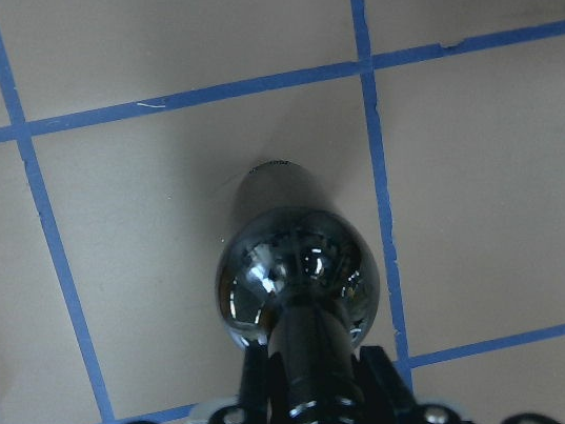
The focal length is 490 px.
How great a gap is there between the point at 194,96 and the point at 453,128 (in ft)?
0.611

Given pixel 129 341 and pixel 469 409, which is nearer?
pixel 129 341

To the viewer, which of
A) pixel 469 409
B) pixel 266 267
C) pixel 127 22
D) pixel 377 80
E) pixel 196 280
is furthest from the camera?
pixel 469 409

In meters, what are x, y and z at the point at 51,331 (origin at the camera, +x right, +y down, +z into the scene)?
(-0.173, 0.090, 0.364)

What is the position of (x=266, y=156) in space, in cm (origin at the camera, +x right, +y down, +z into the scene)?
(-1.1, -4.0, 34.5)

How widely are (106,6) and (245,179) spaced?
0.144m

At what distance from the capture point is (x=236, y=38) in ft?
1.059

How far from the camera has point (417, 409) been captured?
0.115 meters

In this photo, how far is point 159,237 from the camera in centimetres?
35.3

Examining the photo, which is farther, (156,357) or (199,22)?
(156,357)

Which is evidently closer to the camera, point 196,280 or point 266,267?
point 266,267

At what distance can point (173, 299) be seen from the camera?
367 millimetres

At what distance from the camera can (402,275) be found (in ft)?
1.241

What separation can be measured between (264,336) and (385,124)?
0.677ft

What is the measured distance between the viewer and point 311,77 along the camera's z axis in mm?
334

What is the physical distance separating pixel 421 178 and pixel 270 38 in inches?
5.80

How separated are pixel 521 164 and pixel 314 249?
235 millimetres

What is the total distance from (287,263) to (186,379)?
227 millimetres

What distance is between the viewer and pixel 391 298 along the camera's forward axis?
1.255 ft

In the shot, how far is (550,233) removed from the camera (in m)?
0.381

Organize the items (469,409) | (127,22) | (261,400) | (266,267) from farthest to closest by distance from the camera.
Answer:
1. (469,409)
2. (127,22)
3. (266,267)
4. (261,400)

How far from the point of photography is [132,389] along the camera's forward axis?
1.255 ft

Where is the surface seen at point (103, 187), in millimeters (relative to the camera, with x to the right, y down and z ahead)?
(-125, -17, 340)
